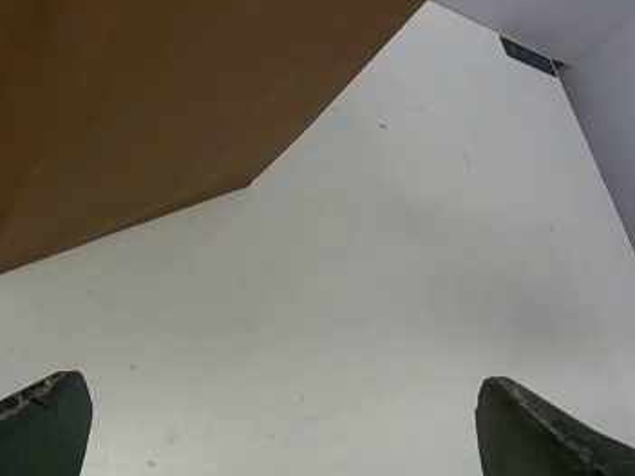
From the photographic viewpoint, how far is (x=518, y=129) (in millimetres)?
830

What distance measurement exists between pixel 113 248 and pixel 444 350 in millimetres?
274

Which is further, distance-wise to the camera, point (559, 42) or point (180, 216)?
point (559, 42)

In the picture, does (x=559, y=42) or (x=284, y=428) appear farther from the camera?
(x=559, y=42)

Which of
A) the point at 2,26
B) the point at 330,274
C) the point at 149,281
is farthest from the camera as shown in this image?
the point at 330,274

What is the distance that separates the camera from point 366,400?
0.484 metres

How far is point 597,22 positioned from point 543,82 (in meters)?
0.115

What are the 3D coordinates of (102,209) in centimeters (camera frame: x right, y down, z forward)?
(-11.7, -1.5, 38.8)

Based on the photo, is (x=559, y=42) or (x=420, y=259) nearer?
(x=420, y=259)

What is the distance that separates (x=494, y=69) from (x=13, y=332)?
2.205 feet

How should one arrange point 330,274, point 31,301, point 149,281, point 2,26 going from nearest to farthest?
1. point 2,26
2. point 31,301
3. point 149,281
4. point 330,274

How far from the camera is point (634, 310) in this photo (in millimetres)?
788

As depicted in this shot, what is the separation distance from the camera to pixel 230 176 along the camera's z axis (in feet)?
1.570

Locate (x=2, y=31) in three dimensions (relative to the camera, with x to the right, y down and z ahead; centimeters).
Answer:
(-12.7, -8.2, 29.1)

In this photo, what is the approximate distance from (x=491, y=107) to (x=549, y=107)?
135mm

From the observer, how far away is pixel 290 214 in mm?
531

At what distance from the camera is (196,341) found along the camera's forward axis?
42.6 centimetres

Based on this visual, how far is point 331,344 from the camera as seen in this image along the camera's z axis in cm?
49.1

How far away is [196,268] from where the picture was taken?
454 mm

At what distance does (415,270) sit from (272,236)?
0.460ft

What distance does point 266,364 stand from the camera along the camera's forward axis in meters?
0.449

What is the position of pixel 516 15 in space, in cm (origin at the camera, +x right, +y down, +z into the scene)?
(24.7, -27.4, 91.7)
